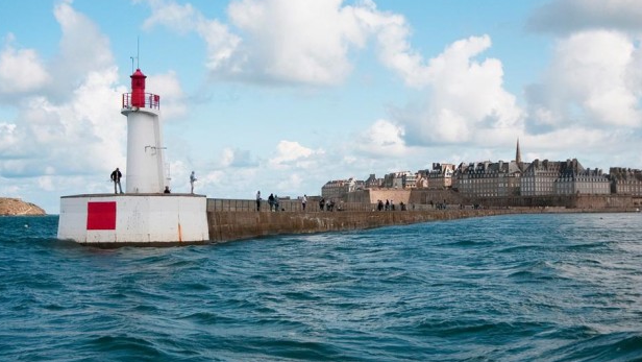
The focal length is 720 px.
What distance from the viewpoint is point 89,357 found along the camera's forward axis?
10287mm

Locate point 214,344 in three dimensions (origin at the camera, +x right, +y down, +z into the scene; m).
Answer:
(-1.66, 2.54, 11.21)

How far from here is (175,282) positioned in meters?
18.8

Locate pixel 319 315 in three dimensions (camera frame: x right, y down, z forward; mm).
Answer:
(-30, 2568, 13795)

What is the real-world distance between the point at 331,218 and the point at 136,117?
21.3 m

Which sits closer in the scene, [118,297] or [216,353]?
[216,353]

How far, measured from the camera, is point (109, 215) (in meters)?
29.8

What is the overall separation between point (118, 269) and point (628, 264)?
14.7 metres

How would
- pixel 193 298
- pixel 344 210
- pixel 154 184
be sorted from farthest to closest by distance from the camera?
pixel 344 210 > pixel 154 184 > pixel 193 298

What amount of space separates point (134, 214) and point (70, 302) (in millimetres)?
14298

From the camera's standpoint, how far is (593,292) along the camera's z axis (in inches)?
567

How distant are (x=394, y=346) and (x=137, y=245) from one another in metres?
20.4

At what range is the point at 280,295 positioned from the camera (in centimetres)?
1650

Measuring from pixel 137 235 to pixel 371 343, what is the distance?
66.1 ft

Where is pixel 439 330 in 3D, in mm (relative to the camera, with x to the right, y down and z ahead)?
(1984, 2500, 12101)

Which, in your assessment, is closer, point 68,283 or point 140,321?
point 140,321

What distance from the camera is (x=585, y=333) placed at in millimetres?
10820

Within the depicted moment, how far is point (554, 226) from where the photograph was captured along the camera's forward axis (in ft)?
179

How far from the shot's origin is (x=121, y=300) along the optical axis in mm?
15607

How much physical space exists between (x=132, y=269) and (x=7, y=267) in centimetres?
444

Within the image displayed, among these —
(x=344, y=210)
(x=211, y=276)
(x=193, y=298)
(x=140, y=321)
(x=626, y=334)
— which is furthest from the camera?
(x=344, y=210)

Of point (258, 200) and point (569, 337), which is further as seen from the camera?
point (258, 200)

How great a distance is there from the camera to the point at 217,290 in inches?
685
